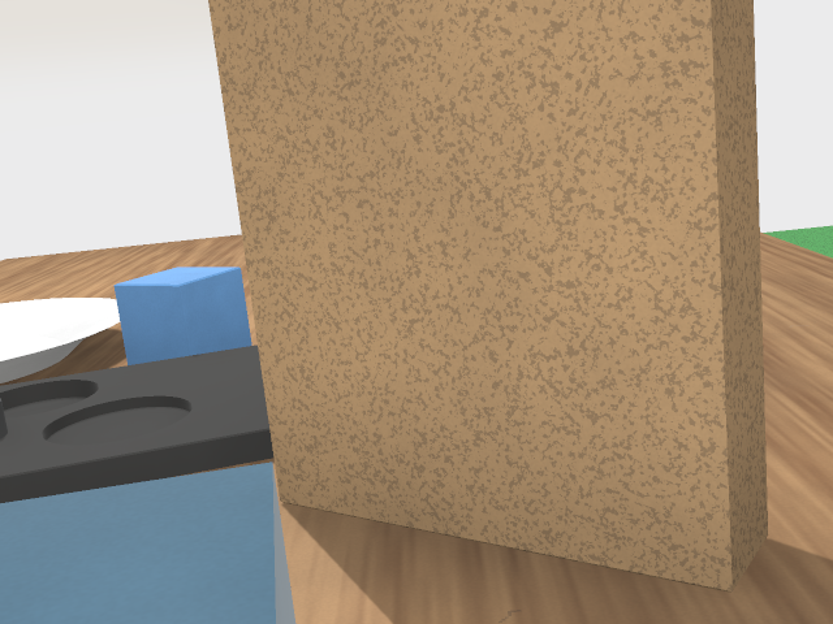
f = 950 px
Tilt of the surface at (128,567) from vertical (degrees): 90
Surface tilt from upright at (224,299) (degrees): 0
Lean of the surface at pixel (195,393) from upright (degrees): 90
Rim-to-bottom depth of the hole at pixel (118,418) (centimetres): 0.4
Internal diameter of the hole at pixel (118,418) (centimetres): 4.9
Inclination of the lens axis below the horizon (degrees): 12
